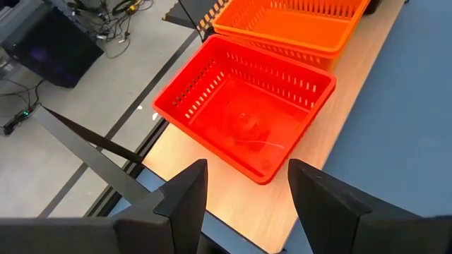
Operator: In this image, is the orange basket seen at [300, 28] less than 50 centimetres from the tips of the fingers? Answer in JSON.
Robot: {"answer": true}
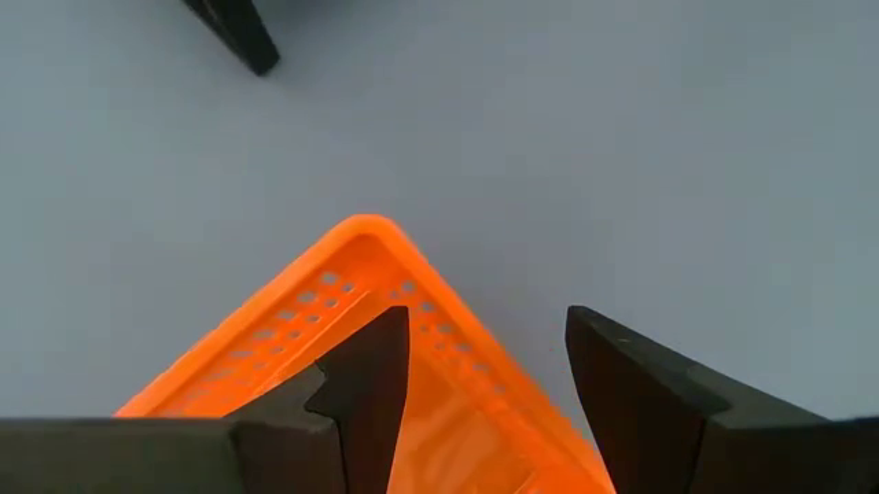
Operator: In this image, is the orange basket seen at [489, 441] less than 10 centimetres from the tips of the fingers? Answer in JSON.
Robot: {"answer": true}
